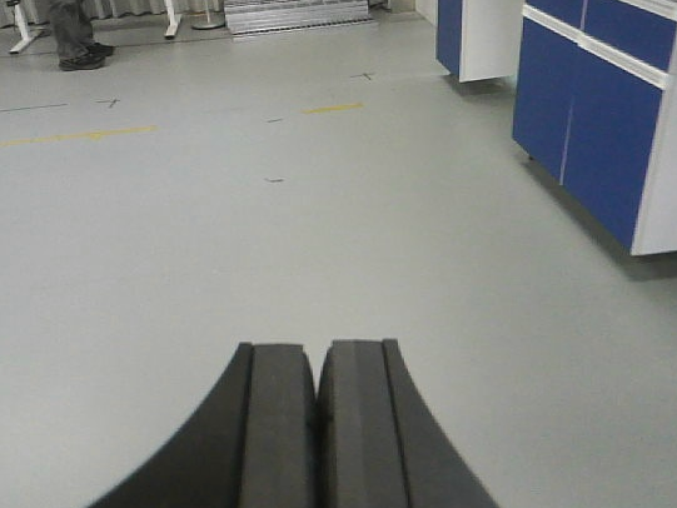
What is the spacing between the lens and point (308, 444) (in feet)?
0.323

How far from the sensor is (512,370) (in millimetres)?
1360

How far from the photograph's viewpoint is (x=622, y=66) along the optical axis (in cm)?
146.6

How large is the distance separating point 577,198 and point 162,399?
4.068 feet

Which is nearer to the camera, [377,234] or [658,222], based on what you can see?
[658,222]

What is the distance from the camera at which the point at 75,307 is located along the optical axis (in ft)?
5.322

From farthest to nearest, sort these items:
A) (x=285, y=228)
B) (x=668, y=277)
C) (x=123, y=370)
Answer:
(x=285, y=228) > (x=668, y=277) > (x=123, y=370)

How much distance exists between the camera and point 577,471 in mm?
1149

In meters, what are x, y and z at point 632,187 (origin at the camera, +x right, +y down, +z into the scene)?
(0.700, -0.161, 1.505)

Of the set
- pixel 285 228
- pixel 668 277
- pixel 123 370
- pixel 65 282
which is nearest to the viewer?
pixel 123 370

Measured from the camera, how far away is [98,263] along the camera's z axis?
1796mm

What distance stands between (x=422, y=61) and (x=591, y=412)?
2.415 meters

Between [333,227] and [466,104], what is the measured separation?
1136 mm

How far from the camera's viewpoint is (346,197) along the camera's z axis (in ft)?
6.744

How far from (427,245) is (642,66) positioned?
697 millimetres

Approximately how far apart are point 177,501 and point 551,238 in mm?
1812

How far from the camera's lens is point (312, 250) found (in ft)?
5.877

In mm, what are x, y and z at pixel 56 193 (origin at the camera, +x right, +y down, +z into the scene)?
(-1018, -220, 2206)

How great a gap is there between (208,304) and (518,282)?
0.805 metres

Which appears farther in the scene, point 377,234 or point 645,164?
point 377,234

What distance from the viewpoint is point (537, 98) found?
1942mm

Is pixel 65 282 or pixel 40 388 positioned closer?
pixel 40 388

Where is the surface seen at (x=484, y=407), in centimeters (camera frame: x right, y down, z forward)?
(29.4, 30.9, 127.9)
